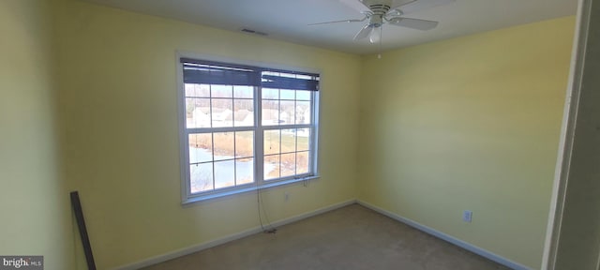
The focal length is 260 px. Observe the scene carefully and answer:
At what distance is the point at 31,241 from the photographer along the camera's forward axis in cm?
138

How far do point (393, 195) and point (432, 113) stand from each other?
49.4 inches

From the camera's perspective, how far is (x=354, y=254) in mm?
2822

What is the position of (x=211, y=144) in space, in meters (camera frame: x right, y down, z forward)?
(-0.97, 0.11, 2.88)

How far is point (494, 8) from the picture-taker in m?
2.05

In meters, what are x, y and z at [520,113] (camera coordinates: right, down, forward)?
(2.09, -0.20, 2.50)

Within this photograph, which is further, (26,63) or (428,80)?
(428,80)

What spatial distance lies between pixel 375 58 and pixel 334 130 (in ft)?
3.93

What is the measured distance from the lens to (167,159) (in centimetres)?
259

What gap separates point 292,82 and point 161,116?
1.55 meters

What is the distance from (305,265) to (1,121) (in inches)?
95.1

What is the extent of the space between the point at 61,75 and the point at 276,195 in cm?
239

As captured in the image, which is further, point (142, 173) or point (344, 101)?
point (344, 101)

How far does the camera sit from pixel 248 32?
2.82 m

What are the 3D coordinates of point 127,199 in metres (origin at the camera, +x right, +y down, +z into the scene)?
(-1.59, 0.59, 2.42)

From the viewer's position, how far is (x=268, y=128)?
130 inches

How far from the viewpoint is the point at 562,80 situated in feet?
7.34

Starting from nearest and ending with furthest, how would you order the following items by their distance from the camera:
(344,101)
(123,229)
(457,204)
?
(123,229) < (457,204) < (344,101)

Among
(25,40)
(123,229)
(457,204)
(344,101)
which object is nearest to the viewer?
(25,40)

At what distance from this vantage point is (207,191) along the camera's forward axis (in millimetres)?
2922

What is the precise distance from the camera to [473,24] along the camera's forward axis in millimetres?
2430

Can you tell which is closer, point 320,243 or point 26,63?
point 26,63

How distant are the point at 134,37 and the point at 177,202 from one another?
5.24 feet
